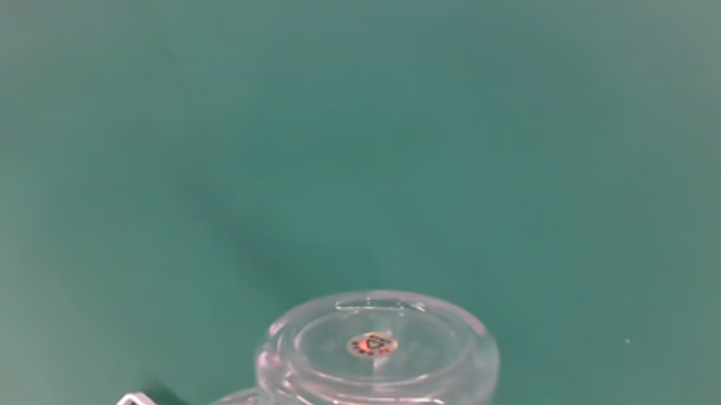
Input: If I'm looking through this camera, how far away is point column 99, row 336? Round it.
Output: Roughly 45 cm
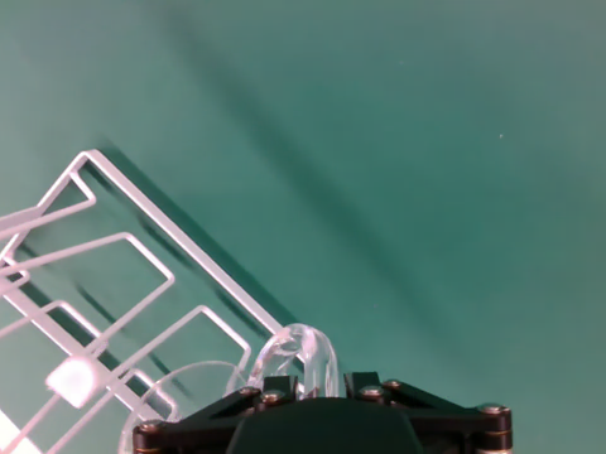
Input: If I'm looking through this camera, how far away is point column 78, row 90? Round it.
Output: Roughly 40 cm
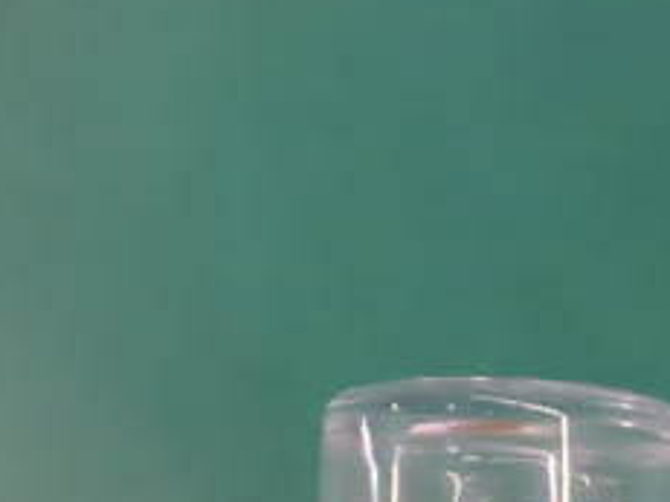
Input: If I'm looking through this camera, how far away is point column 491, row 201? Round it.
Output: Roughly 38 cm
